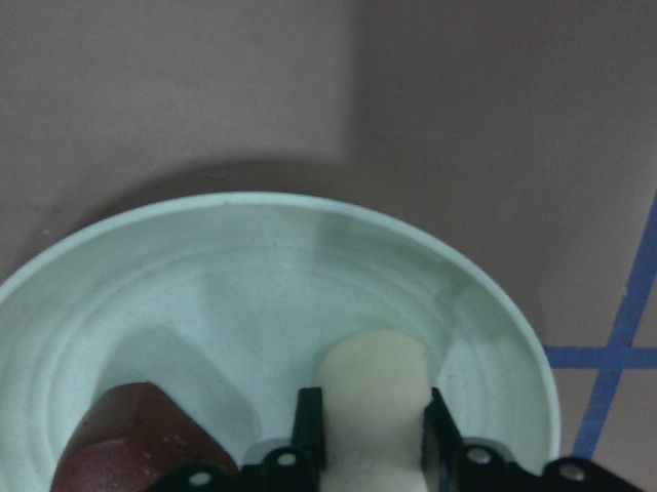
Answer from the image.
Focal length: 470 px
how far between the surface at (x=617, y=152) and the surface at (x=51, y=383)
Use inches. Roughly is fine.
Answer:
Approx. 8 inches
Range to the surface at (x=630, y=229)? Use inches. Roughly is fine.
Answer:
Approx. 6 inches
Which is closer: the surface at (x=331, y=77), the surface at (x=51, y=383)?
Answer:
The surface at (x=331, y=77)
Which of the surface at (x=243, y=382) and the surface at (x=275, y=46) is the camera farther from?
Answer:
The surface at (x=243, y=382)
